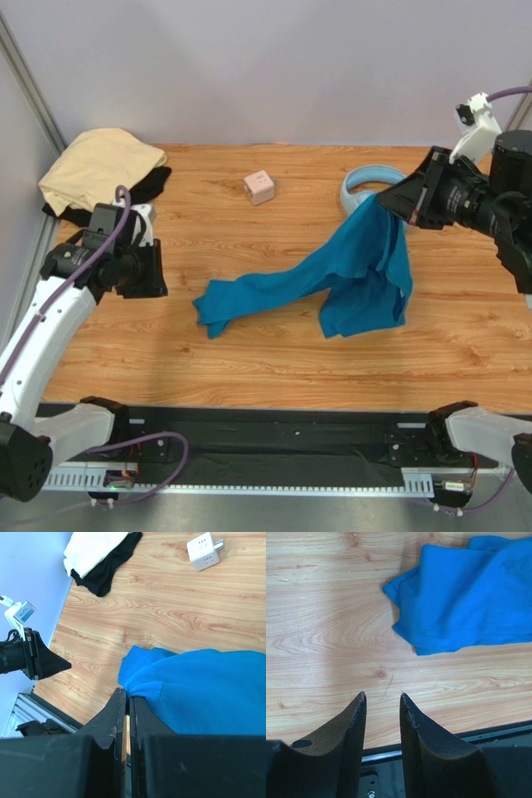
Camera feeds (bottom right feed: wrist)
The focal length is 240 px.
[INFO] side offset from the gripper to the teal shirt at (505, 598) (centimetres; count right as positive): 14.7
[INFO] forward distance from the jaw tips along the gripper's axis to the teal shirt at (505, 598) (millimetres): 171
